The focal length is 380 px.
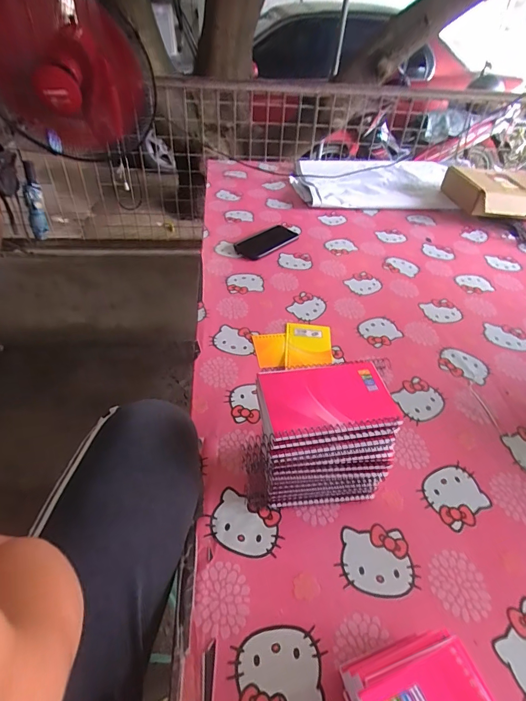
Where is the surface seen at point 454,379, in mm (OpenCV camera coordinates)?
(323, 48, 646)

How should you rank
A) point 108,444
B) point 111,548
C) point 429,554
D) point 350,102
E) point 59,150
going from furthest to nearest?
point 350,102 > point 59,150 > point 429,554 > point 108,444 > point 111,548

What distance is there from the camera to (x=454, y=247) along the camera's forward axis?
3.230ft

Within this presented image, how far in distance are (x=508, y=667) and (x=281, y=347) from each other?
1.580ft

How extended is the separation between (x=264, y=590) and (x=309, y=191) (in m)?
1.01

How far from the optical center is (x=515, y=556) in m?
0.44

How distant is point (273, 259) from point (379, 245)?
0.29 meters

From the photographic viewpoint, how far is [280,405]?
0.39 m

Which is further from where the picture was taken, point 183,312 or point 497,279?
point 183,312

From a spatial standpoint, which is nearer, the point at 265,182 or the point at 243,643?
the point at 243,643

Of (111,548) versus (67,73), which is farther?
(67,73)

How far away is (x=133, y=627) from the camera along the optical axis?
35.8 centimetres

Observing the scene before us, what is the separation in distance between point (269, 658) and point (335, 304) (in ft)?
1.91

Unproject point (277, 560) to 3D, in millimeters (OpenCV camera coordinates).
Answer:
(16, 233, 426)

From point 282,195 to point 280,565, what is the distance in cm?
103.5

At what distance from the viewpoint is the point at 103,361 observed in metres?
1.86

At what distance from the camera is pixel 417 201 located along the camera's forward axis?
1138mm

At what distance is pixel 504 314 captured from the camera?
2.581 ft

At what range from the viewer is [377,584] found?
0.41m

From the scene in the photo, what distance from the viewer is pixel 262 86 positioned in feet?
4.15

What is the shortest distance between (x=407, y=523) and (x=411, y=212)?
915mm

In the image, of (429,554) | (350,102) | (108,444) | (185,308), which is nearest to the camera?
(108,444)

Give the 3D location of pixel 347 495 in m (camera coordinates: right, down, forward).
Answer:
(0.102, 0.175, 0.464)
